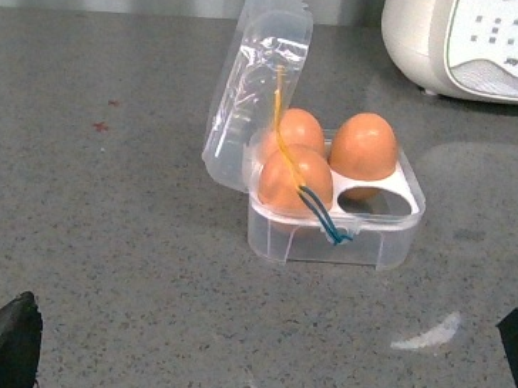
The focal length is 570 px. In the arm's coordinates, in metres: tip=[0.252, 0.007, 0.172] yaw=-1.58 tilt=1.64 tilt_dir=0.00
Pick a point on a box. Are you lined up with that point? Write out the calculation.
Box: pixel (336, 230)
Spot straight below the gripper: below the picture
Gap right in the picture: about 0.054 m
Gap up in the picture: about 0.181 m
Picture right, in the arm's axes = (cos(yaw), sin(yaw)) = (cos(-1.58), sin(-1.58)) = (-0.009, -1.000)
Picture up, in the arm's axes = (-sin(yaw), cos(yaw)) = (1.000, -0.009)
Move = gap right * picture right + gap up * picture up = 0.054 * (-0.009, -1.000) + 0.181 * (1.000, -0.009) = (0.181, -0.056) m
Target = tip + move = (0.252, 0.007) + (0.181, -0.056) = (0.433, -0.049) m
Distance to move = sqrt(0.181^2 + (-0.056)^2) = 0.189 m
Lined up (within 0.02 m)? 0.189 >= 0.02, so no
